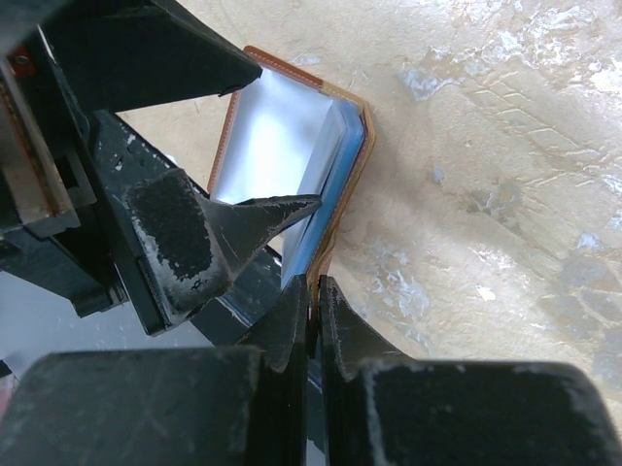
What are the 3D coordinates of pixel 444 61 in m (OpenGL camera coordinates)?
(0.061, 0.086, -0.184)

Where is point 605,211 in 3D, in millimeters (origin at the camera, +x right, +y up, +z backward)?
(129, 12, -170)

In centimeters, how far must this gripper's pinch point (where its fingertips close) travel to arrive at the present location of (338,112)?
9.4

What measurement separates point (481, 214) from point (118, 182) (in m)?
0.29

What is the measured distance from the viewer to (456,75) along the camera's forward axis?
18.4 centimetres

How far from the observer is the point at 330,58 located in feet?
0.69

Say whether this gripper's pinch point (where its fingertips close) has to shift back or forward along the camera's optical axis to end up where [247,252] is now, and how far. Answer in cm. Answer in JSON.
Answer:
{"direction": "back", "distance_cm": 5.0}

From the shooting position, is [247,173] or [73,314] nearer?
[247,173]

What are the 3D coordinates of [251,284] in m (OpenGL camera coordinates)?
(-0.051, -0.035, -0.288)

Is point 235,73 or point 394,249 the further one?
point 394,249

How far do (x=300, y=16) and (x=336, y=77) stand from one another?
1.57 inches

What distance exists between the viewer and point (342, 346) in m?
0.08

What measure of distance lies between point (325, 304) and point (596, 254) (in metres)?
0.14

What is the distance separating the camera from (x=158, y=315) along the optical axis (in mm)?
101

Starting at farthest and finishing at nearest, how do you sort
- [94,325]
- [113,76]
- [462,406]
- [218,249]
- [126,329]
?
[94,325], [126,329], [113,76], [218,249], [462,406]

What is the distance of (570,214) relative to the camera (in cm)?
17.7

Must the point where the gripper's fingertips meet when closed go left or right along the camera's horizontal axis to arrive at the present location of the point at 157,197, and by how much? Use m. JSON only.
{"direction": "left", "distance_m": 0.024}

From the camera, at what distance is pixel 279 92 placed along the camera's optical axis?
22.9 centimetres

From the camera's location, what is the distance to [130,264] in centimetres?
10.2

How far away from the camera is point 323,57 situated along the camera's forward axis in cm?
21.4

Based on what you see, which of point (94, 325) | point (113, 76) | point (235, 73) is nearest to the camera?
point (113, 76)

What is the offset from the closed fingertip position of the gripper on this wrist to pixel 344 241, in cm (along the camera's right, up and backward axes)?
(1.8, 1.6, -9.2)

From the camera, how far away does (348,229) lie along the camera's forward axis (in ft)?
0.78

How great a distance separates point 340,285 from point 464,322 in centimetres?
7.9

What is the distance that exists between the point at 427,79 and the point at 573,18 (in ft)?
0.20

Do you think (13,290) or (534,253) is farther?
(13,290)

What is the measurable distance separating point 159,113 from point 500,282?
0.26m
